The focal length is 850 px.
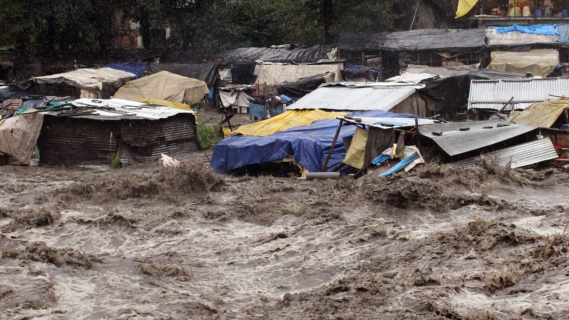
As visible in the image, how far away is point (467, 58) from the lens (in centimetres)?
3577

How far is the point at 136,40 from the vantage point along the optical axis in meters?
46.0

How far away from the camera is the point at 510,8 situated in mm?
41278

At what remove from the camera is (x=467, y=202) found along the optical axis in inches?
674

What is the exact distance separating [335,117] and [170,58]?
18.0 metres

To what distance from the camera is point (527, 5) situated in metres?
41.2

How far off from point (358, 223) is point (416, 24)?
3200 centimetres

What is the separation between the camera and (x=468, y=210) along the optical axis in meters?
16.7

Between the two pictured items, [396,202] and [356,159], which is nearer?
[396,202]

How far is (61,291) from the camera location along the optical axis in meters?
12.8

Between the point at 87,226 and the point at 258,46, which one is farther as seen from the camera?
the point at 258,46

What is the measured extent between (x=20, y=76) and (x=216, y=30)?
8918mm

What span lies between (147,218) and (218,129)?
1059 cm

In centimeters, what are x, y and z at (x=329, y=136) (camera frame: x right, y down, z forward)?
(113, -59, 2142)

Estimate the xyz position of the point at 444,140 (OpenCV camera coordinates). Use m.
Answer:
(3.75, -0.45, 19.79)

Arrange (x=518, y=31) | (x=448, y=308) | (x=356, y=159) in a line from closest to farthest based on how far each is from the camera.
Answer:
1. (x=448, y=308)
2. (x=356, y=159)
3. (x=518, y=31)

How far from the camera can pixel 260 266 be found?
45.7 feet

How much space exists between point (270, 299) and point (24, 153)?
15527 millimetres

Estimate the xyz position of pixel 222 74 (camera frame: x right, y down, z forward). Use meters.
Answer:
(-2.68, -3.71, 37.14)

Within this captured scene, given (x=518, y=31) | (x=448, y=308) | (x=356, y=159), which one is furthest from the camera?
(x=518, y=31)

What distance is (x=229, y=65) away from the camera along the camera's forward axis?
37100 mm

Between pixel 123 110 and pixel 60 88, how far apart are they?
7.45m

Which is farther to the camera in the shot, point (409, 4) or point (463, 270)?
point (409, 4)
